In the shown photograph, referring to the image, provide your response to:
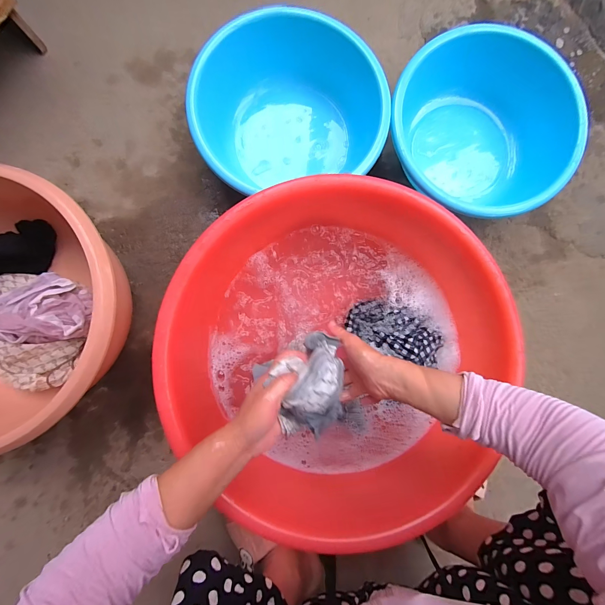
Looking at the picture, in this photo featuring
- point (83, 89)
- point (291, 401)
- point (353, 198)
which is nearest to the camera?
point (291, 401)

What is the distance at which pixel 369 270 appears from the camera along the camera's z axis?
0.529 m

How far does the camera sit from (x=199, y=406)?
0.449 m

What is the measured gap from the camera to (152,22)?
1.955ft

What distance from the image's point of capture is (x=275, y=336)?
20.33 inches

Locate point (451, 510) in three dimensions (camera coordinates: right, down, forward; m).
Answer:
(0.213, 0.296, 0.401)

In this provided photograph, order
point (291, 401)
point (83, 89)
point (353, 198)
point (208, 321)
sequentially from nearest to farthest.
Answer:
point (291, 401) → point (353, 198) → point (208, 321) → point (83, 89)

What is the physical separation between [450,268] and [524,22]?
2.107 ft

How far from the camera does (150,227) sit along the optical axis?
578 millimetres

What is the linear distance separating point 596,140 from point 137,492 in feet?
3.425

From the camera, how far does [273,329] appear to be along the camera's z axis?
51.6cm

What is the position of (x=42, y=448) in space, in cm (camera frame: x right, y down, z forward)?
(-52.0, 29.3, 56.3)

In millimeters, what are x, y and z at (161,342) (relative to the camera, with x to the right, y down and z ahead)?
(-199, 57, 397)

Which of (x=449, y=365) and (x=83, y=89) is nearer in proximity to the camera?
(x=449, y=365)

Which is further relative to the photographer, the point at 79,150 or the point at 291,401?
the point at 79,150

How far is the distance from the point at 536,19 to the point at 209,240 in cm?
89.6

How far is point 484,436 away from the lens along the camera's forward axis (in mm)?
301

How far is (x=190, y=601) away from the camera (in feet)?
0.946

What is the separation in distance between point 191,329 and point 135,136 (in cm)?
44.1

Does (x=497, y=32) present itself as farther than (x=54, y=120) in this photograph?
No

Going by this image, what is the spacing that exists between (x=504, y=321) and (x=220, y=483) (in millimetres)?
448

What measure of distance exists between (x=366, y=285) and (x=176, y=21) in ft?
2.262

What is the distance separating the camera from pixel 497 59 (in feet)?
1.689
